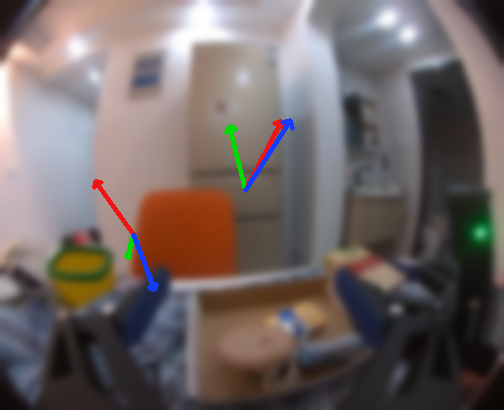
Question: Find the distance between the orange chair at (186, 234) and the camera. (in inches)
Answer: 22.7

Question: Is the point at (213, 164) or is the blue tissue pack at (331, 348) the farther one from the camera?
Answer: point at (213, 164)

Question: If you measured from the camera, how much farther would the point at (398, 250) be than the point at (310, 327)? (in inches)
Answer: 54.7

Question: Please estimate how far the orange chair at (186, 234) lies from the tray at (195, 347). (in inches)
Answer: 16.7

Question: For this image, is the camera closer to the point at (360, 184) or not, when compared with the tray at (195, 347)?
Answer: No

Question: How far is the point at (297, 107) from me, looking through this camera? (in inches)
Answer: 51.8

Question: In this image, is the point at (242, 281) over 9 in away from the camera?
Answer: Yes

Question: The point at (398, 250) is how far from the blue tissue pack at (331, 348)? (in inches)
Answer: 83.0

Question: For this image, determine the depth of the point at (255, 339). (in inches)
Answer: 7.3

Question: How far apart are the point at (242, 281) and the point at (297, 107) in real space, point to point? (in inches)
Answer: 54.0

